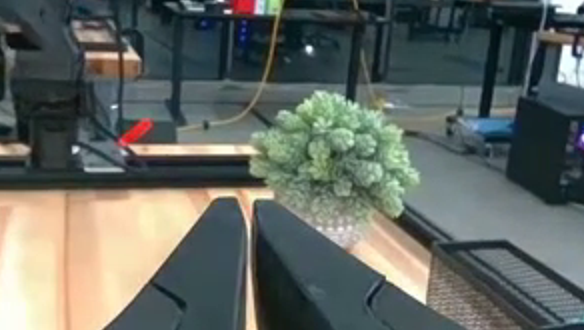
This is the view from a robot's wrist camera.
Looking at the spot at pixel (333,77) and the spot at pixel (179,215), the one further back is the spot at pixel (333,77).
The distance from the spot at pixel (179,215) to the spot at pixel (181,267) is 24 in.
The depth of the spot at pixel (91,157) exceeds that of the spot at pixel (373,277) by 27 in.
